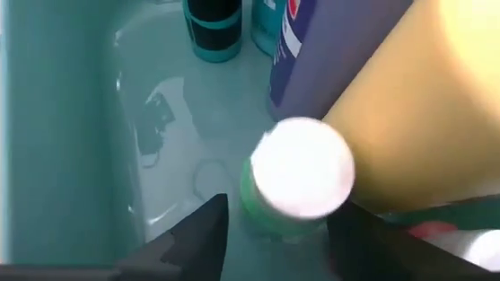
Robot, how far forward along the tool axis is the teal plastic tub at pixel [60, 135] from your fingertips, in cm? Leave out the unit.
2.5
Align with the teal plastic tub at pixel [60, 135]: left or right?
left
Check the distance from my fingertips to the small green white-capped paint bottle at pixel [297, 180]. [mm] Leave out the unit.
36
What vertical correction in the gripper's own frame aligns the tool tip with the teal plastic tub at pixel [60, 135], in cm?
2.3 up
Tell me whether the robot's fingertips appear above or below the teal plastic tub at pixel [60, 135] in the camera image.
below
